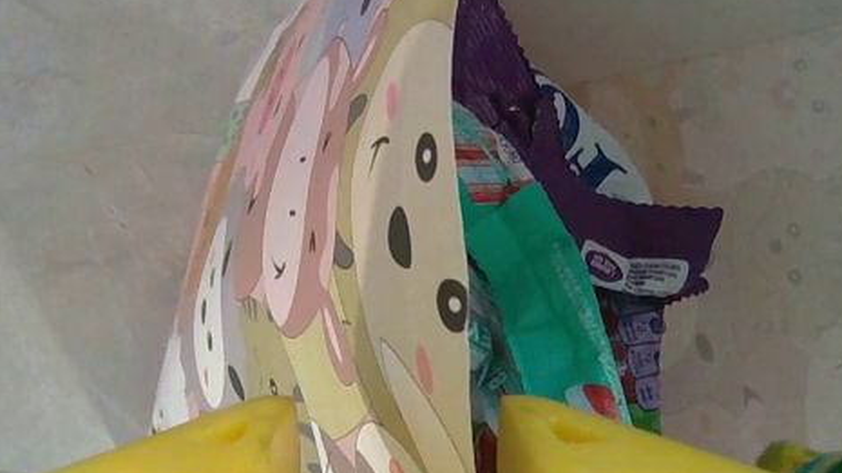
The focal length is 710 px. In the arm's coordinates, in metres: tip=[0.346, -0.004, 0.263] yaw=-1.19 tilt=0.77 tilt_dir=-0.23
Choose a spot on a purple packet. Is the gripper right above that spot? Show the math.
Purple packet: pixel (600, 223)
Spot straight below the gripper: (399, 434)
Offset right in the picture ≈ 0.096 m
Offset up in the picture ≈ 0.034 m
Picture right, in the arm's axes = (cos(yaw), sin(yaw)) = (cos(-1.19), sin(-1.19)) = (0.372, -0.928)
Picture up, in the arm's axes = (-sin(yaw), cos(yaw)) = (0.928, 0.372)
Move = offset right * picture right + offset up * picture up = 0.096 * (0.372, -0.928) + 0.034 * (0.928, 0.372) = (0.067, -0.076) m
Target = tip + move = (0.346, -0.004) + (0.067, -0.076) = (0.413, -0.080) m
Length of the move = sqrt(0.067^2 + (-0.076)^2) = 0.101 m
Lined up (within 0.02 m)? 0.101 >= 0.02, so no
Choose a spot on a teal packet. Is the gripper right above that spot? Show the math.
Teal packet: pixel (547, 299)
Spot straight below the gripper: (399, 434)
Offset right in the picture ≈ 0.057 m
Offset up in the picture ≈ 0.015 m
Picture right, in the arm's axes = (cos(yaw), sin(yaw)) = (cos(-1.19), sin(-1.19)) = (0.372, -0.928)
Picture up, in the arm's axes = (-sin(yaw), cos(yaw)) = (0.928, 0.372)
Move = offset right * picture right + offset up * picture up = 0.057 * (0.372, -0.928) + 0.015 * (0.928, 0.372) = (0.035, -0.047) m
Target = tip + move = (0.346, -0.004) + (0.035, -0.047) = (0.381, -0.051) m
Length of the move = sqrt(0.035^2 + (-0.047)^2) = 0.059 m
Lined up (within 0.02 m)? 0.059 >= 0.02, so no
